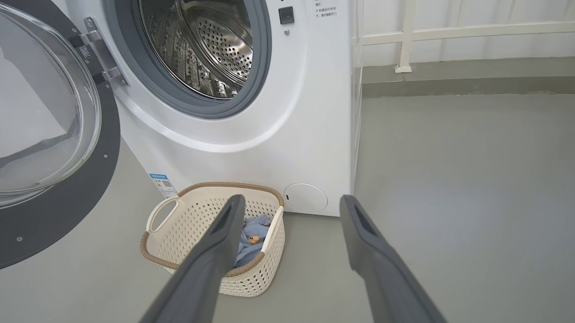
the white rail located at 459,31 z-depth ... 95.2 centimetres
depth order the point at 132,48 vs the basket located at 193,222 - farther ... the basket located at 193,222
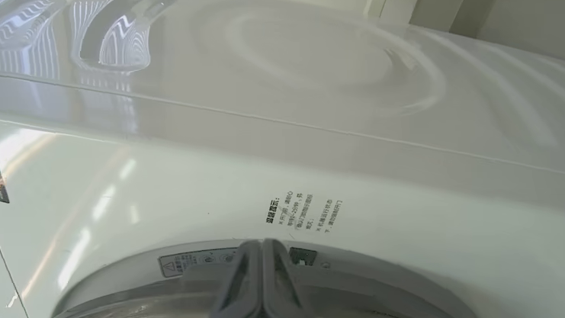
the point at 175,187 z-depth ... 19.7 centimetres
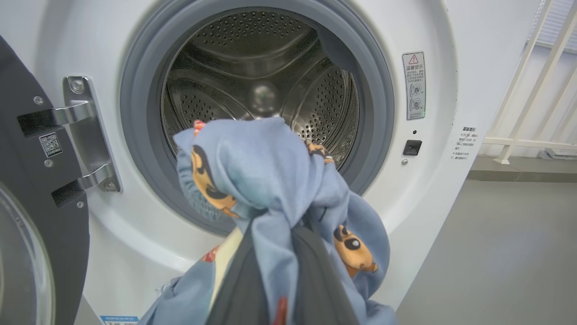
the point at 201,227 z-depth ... 31.8 centimetres
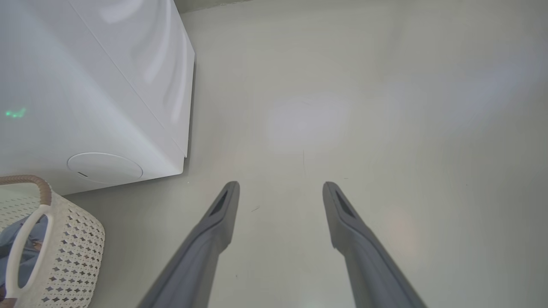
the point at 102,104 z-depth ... 24.0 centimetres
